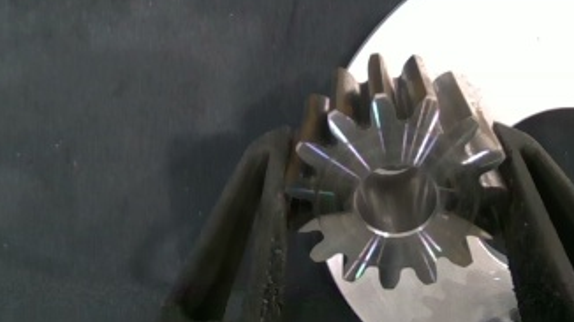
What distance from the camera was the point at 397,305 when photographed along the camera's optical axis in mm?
168

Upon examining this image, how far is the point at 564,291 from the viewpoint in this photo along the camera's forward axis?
77 millimetres

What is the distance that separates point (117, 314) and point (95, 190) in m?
0.044

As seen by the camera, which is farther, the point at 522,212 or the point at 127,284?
the point at 127,284

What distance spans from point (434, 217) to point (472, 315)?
0.248ft

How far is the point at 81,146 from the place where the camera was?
173 mm

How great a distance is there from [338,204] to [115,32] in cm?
8.9

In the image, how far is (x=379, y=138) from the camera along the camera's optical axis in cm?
10.4

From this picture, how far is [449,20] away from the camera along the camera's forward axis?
13.9 cm

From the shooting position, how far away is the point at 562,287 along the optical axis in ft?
0.255

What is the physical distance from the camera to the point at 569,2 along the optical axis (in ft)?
0.438

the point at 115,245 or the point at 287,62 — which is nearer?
the point at 287,62

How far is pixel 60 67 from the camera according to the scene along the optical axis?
166mm

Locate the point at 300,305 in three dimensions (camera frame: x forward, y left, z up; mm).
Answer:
(182, -5, -46)

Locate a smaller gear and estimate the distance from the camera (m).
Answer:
(395, 189), 0.106 m

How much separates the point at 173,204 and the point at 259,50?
0.054 metres

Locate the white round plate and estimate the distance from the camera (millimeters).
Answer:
[557,13], 135 millimeters

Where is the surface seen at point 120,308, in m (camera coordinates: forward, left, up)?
(0.191, 0.054, -0.048)
